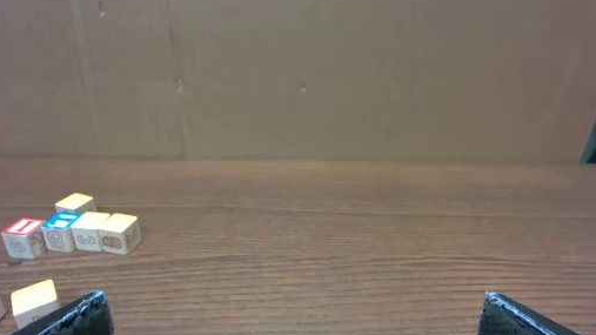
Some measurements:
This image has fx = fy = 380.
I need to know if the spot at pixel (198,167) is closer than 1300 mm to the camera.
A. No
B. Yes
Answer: B. Yes
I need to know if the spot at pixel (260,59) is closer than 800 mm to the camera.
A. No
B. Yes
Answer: B. Yes
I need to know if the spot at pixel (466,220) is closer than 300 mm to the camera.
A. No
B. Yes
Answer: A. No
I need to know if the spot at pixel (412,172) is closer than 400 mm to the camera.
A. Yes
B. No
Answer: B. No
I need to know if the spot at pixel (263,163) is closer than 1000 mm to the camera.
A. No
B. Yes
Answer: B. Yes
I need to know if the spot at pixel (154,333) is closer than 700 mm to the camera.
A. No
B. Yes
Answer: B. Yes
